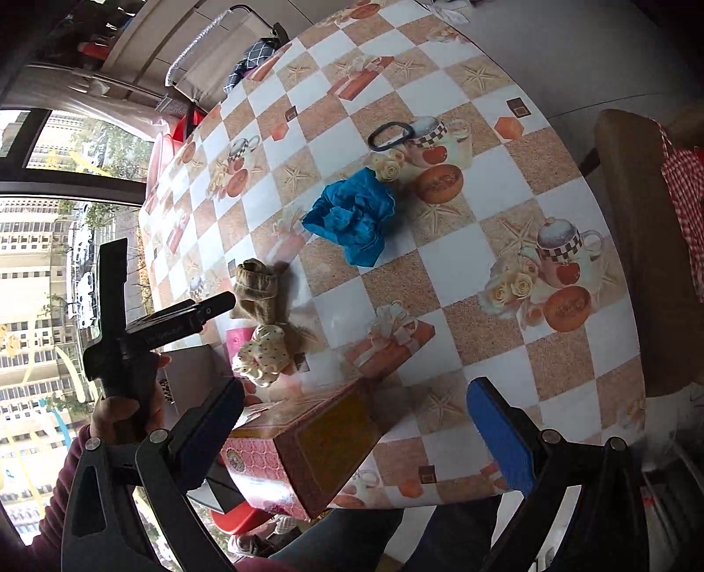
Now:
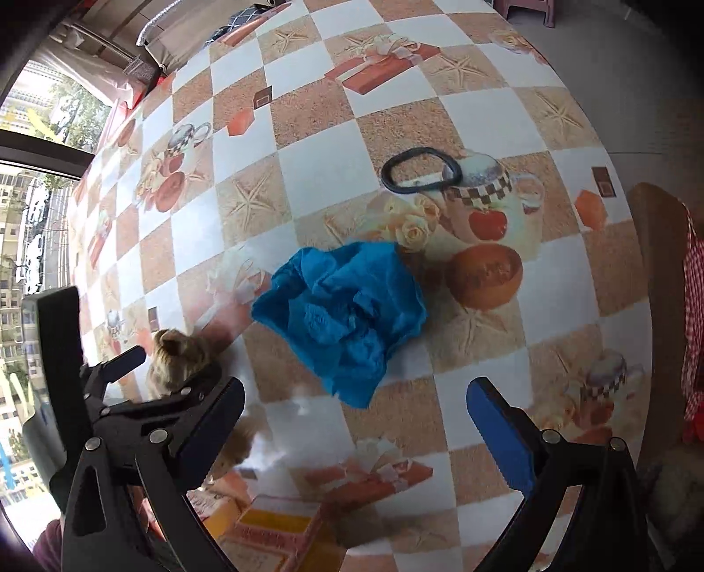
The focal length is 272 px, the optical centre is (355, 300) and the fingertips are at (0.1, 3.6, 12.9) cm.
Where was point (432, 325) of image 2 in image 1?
[410, 218]
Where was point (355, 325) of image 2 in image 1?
[355, 210]
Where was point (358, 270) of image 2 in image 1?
[352, 182]
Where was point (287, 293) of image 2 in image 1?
[322, 212]
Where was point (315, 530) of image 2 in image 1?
[350, 389]
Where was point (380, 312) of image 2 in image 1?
[368, 204]
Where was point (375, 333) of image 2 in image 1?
[368, 215]
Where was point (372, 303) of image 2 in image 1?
[363, 199]
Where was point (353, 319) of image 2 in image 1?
[354, 207]
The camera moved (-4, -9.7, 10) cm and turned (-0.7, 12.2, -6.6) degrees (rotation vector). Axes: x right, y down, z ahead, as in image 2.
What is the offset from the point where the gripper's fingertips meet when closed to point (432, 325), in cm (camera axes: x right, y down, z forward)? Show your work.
In image 1: (410, 218)
Lens distortion: small
Corrected for the turn = (410, 218) rotated by (0.7, -12.2, 6.6) degrees = (361, 220)
Shift in y = 220 - 325 = -105 px
Pixels from centre = 220 - 300 = -80 px
Depth = (focal length * move down - pixels from centre * move ahead) / shift = (272 * (-9.7) - (-80) * 10) / (-105) = (-2638.4 - (-800)) / (-105) = -1838.4 / (-105) = 17.5 cm
Right of the camera ~ 5.2 cm
Down from the camera ~ 1.6 cm
From the fingertips = (right, down, depth) - fingertips = (5.2, 1.6, 17.5) - (0.1, 3.6, 12.9) = (5.1, -2.0, 4.6) cm
If I closed now, would that point be between the fingertips? no
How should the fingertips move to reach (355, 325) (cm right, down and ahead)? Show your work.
In image 1: (355, 210)
Lens distortion: small
Corrected for the turn = (355, 210) rotated by (0.7, -12.2, 6.6) degrees = (307, 202)
Shift in y = 202 - 325 = -123 px
Pixels from centre = 202 - 300 = -98 px
Depth = (focal length * move down - pixels from centre * move ahead) / shift = (272 * (-9.7) - (-98) * 10) / (-123) = (-2638.4 - (-980)) / (-123) = -1658.4 / (-123) = 13.5 cm
Right of the camera = (x - centre x) * depth / focal length = (355 - 355) * 13.5 / 272 = 0.0 cm
Down from the camera = (y - centre y) * depth / focal length = (325 - 300) * 13.5 / 272 = 1.2 cm
From the fingertips = (right, down, depth) - fingertips = (0.0, 1.2, 13.5) - (0.1, 3.6, 12.9) = (-0.1, -2.4, 0.6) cm
If I closed now, would that point be between the fingertips? no
